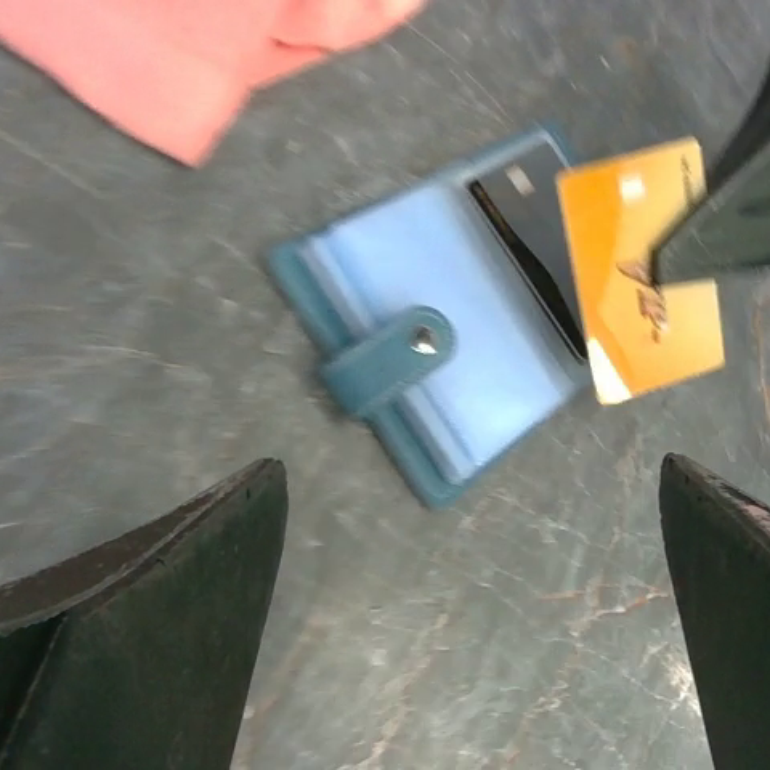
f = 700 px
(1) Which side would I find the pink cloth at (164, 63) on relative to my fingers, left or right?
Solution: Should be left.
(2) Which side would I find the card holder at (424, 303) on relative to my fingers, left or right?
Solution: Should be left.
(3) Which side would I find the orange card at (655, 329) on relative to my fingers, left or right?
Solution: Should be right.
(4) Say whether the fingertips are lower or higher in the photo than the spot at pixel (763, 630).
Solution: In the photo, the fingertips appear higher than the spot at pixel (763, 630).
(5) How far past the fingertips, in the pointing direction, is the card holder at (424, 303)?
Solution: Approximately 97mm.
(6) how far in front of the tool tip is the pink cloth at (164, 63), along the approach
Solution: Close to 138mm.
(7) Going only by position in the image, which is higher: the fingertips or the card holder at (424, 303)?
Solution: In the image, the card holder at (424, 303) appears higher than the fingertips.
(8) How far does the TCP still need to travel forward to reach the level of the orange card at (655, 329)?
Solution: Approximately 96mm.
